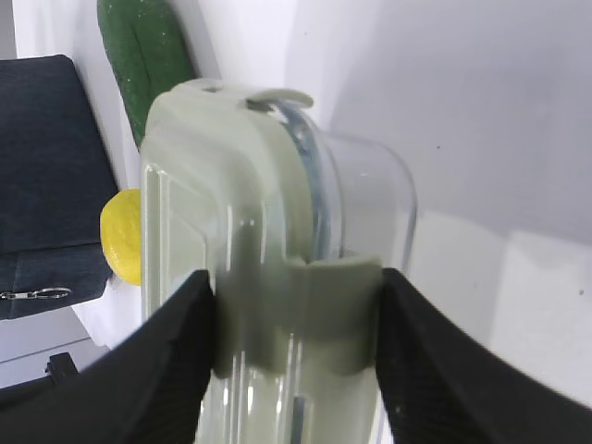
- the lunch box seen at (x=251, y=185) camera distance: 0.096 m
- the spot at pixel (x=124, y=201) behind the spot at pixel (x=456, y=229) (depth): 0.161 m
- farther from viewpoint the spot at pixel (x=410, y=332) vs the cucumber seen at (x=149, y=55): the cucumber seen at (x=149, y=55)
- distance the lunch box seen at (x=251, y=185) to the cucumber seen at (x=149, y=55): 0.184 m
